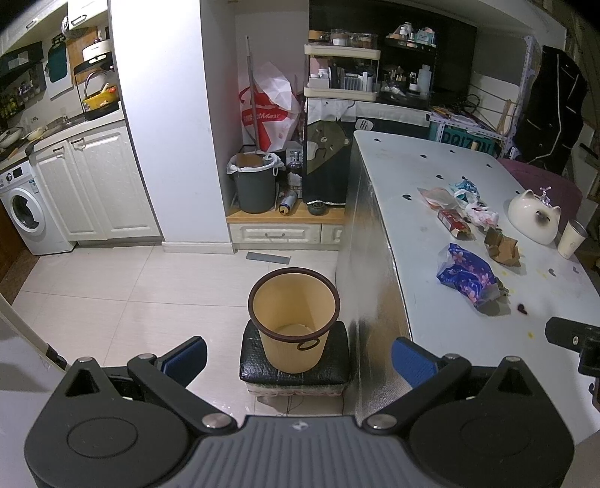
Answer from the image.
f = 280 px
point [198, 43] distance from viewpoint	753 mm
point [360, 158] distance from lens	856 mm
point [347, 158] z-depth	1245 mm
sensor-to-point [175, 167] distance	1186 mm
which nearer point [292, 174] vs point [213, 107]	Point [213, 107]
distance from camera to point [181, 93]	914 mm
